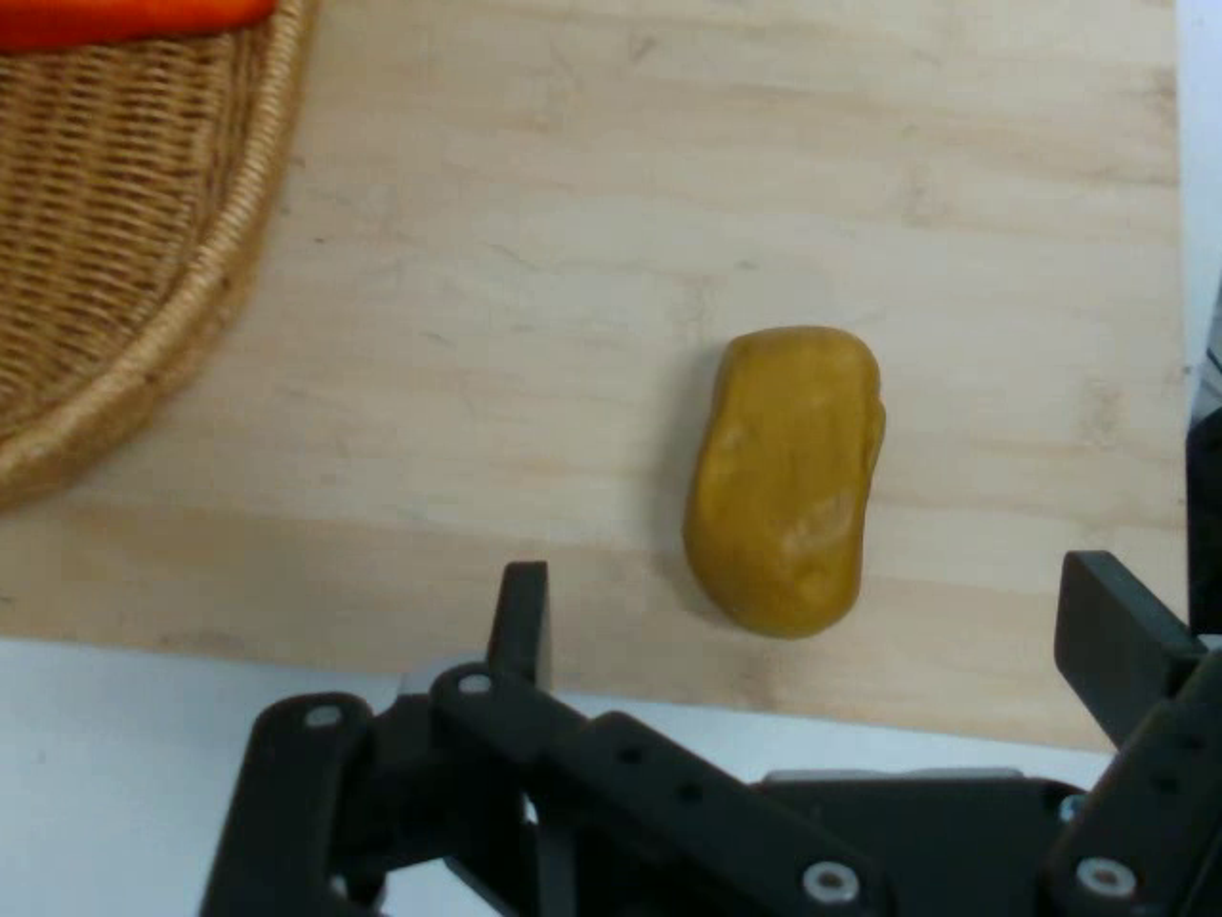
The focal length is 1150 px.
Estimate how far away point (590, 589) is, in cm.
36.5
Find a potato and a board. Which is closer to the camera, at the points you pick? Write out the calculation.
Potato: at (787, 478), depth ~ 32.8 cm
Board: at (573, 289), depth ~ 39.1 cm
Depths: 32.8 < 39.1
Answer: potato
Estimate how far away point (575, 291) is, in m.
0.39
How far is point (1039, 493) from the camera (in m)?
0.38
